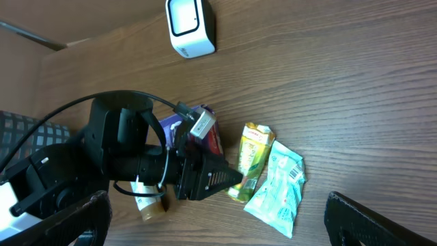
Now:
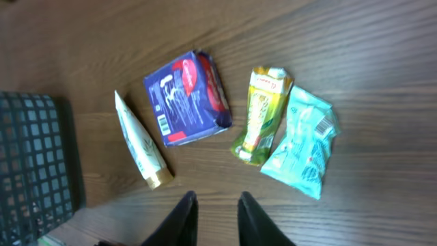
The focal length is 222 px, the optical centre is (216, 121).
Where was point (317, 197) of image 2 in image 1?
[290, 236]
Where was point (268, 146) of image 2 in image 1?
[252, 188]
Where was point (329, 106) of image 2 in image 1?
[300, 158]
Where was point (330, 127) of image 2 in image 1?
[299, 174]
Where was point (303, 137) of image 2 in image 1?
[280, 180]
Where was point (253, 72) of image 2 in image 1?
[246, 126]
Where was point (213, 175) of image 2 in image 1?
[202, 212]
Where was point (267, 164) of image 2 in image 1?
[250, 203]
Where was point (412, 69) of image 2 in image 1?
[358, 136]
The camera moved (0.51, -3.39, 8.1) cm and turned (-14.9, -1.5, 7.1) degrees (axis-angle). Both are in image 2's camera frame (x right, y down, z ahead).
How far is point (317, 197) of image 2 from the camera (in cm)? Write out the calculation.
Match in image 1: (290, 236)
Lens distortion: small
Corrected for the turn = (290, 236) rotated by (14.9, 1.5, -7.1) degrees = (299, 162)
Disparity in y = 162 - 197 = -35 px
Pixels from centre = 162 - 121 = 41 px
Depth = (focal length * move down - pixels from centre * move ahead) / disparity = (222 * (-3.39) - 41 * 8.1) / (-35) = (-752.58 - 332.1) / (-35) = -1084.68 / (-35) = 31.0 cm
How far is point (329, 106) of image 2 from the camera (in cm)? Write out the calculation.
Match in image 1: (300, 158)
Lens distortion: small
Corrected for the turn = (300, 158) rotated by (14.9, 1.5, -7.1) degrees = (307, 89)
Disparity in x = 307 - 329 = -22 px
Pixels from centre = 307 - 216 = 91 px
Depth = (focal length * move right - pixels from centre * move ahead) / disparity = (222 * 0.51 - 91 * 8.1) / (-22) = (113.22 - 737.1) / (-22) = -623.88 / (-22) = 28.4 cm
